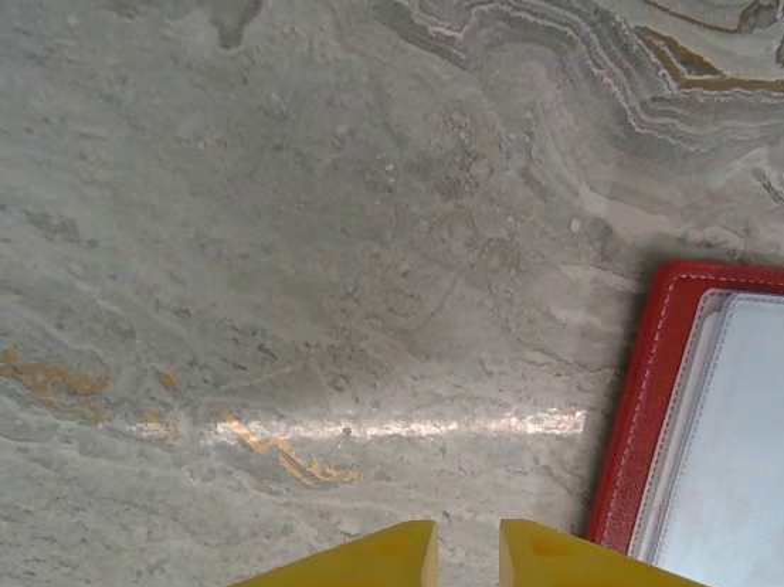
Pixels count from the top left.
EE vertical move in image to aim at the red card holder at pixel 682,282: Up.
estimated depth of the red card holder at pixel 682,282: 123 mm.
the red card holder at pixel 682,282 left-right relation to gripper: Right.
